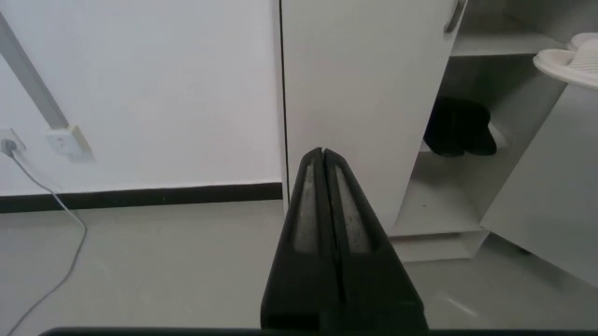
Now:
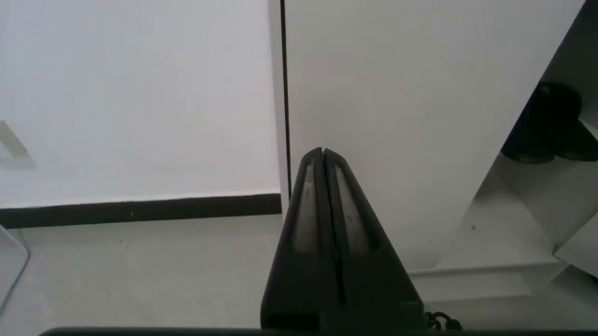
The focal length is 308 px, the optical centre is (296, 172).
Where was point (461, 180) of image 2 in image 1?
[399, 167]
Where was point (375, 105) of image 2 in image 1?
[338, 121]
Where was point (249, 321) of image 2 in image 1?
[259, 276]
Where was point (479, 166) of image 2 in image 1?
[409, 158]
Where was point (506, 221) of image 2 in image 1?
[449, 201]
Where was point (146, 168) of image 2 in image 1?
[178, 162]
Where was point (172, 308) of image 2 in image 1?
[200, 267]
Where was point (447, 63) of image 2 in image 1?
[377, 98]
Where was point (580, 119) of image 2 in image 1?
[489, 125]
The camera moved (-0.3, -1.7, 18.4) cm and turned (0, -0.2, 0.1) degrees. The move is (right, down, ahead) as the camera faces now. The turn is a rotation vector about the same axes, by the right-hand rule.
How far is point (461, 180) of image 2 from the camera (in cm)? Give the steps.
Same point in image 1: (399, 167)
Lens distortion: small
Corrected for the turn = (399, 167) rotated by (0, 0.2, -0.1) degrees = (400, 167)
Disparity in x = 400 − 461 = -61 px
Pixels from centre = 400 − 296 = 104 px
Depth = (focal length × move right − pixels from centre × move ahead) ÷ disparity = (308 × (-0.3) − 104 × 18.4) ÷ (-61) = (-92.4 − 1913.6) ÷ (-61) = -2006 ÷ (-61) = 32.9 cm
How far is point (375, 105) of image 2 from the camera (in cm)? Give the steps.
Same point in image 1: (338, 121)
Lens distortion: small
Corrected for the turn = (338, 121) rotated by (0, 0.2, -0.1) degrees = (339, 121)
Disparity in x = 339 − 375 = -36 px
Pixels from centre = 339 − 296 = 43 px
Depth = (focal length × move right − pixels from centre × move ahead) ÷ disparity = (308 × (-0.3) − 43 × 18.4) ÷ (-36) = (-92.4 − 791.2) ÷ (-36) = -883.6 ÷ (-36) = 24.5 cm
